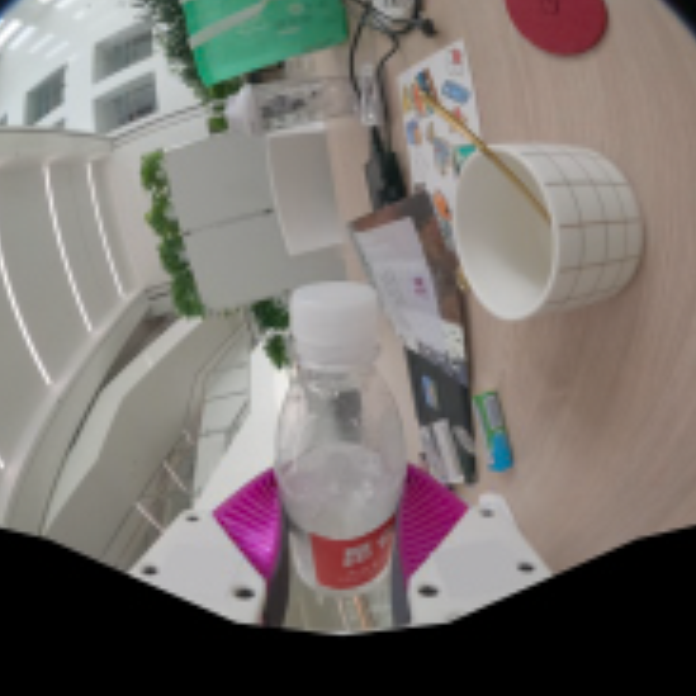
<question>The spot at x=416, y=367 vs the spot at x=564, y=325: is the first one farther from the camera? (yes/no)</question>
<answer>Yes</answer>
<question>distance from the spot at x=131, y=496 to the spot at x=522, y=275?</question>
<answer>~545.6 centimetres</answer>
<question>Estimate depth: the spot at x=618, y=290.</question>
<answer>Roughly 12.8 centimetres from the viewpoint.</answer>
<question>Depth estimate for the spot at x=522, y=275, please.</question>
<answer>It's roughly 15.3 centimetres from the lens.</answer>
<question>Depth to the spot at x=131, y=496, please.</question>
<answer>380.8 centimetres, roughly.</answer>
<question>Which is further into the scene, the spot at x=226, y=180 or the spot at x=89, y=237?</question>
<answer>It's the spot at x=89, y=237.</answer>
